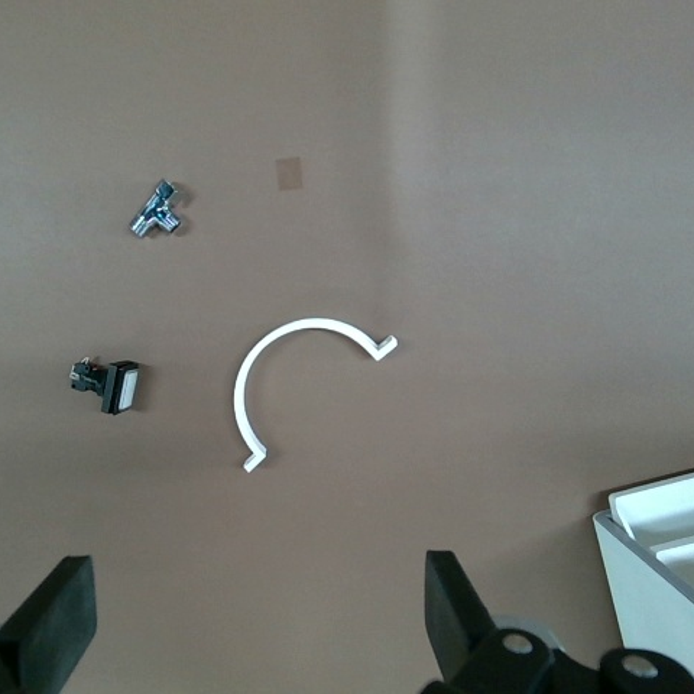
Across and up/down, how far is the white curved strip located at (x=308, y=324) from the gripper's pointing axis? Right: 2.0 centimetres / up: 5.6 centimetres
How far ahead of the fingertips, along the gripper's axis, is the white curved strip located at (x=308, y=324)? 40.0 centimetres
